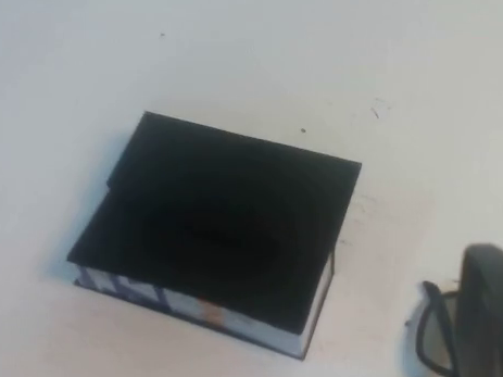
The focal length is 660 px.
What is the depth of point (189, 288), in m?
0.406
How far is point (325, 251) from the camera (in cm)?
40.9
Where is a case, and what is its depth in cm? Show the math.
Position in the image: (219, 221)
Edge pixels: (106, 187), (334, 262)
Size in pixels = sqrt((334 - 106)**2 + (262 - 187)**2) = 240 px
Actual size ~ 16.6 cm
Distance = focal length * actual size / size in pixels = 660 * 16.6 / 240 = 45.7 cm
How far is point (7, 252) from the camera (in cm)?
48.6
